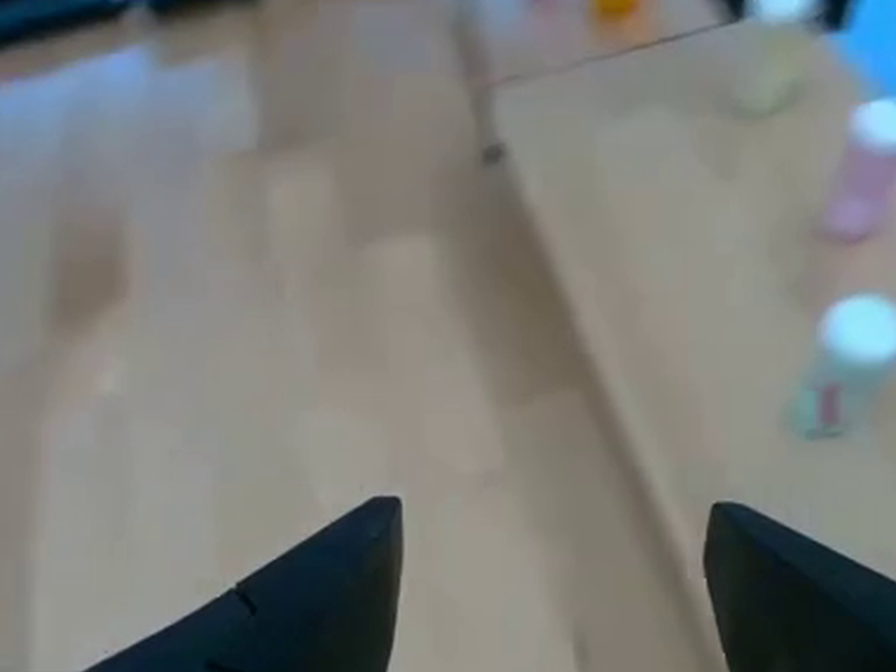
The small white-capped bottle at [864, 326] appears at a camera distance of 25.9 cm.
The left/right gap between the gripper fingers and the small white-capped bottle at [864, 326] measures 11.8 cm to the right.
